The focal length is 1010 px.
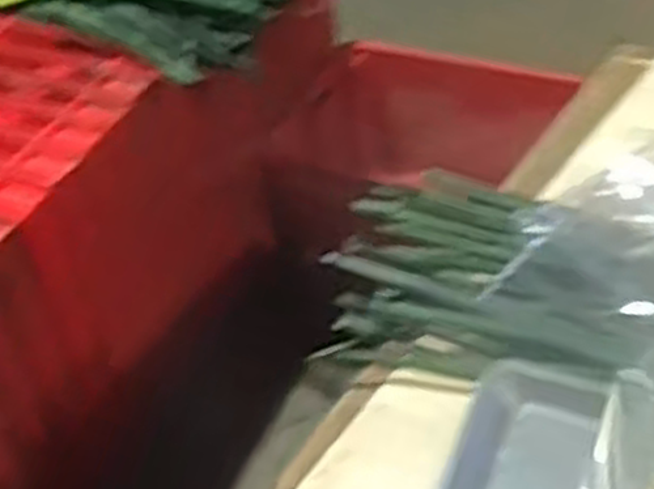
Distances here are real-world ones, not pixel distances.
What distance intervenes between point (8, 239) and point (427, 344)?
0.66 m

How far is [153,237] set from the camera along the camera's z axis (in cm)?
157.3

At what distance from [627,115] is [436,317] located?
1.214 ft

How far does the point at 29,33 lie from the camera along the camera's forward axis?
5.379 feet

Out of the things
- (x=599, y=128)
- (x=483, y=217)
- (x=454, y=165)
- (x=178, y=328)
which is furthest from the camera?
(x=454, y=165)

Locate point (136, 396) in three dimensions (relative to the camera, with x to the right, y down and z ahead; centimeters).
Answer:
(-30.5, 24.4, 162.1)

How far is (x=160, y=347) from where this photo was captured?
5.420ft

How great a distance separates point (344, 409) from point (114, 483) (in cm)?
86.2

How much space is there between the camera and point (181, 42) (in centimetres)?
154.2

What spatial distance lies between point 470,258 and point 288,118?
1083 millimetres

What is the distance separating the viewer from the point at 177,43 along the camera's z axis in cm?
154.2

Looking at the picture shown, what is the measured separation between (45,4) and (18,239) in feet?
1.70

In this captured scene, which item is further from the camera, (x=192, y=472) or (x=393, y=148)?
(x=393, y=148)

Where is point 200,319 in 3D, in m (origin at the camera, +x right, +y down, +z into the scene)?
(-0.211, 0.126, 1.696)

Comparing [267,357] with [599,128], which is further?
[267,357]

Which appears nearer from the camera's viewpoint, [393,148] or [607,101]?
[607,101]

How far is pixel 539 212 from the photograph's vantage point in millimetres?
920

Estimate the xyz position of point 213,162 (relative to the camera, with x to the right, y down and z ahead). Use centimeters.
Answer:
(-18.3, -13.2, 163.4)

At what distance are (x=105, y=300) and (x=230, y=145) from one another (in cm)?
32.9

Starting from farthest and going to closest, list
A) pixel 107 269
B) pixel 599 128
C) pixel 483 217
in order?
pixel 107 269, pixel 599 128, pixel 483 217

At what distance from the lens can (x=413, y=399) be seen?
84.9 cm

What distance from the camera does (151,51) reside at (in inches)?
59.14

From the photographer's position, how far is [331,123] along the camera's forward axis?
2.03 m
